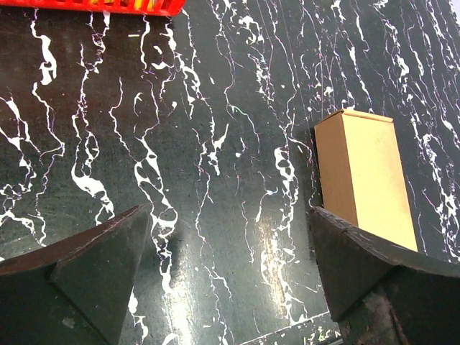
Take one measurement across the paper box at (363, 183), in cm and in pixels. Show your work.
Physical span ≈ 10.4 cm
Edges: (322, 191), (403, 176)
Apparent span = √((403 - 322)² + (191 - 176)²) = 82 px
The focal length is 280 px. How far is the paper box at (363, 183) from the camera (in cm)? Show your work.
Depth = focal length · physical span / apparent span = 280 · 10.4 / 82 = 35.5 cm
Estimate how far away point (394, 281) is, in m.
0.073
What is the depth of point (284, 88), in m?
0.378
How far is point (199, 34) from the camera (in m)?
0.344
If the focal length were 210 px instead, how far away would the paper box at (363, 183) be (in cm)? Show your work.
Depth = focal length · physical span / apparent span = 210 · 10.4 / 82 = 26.6 cm
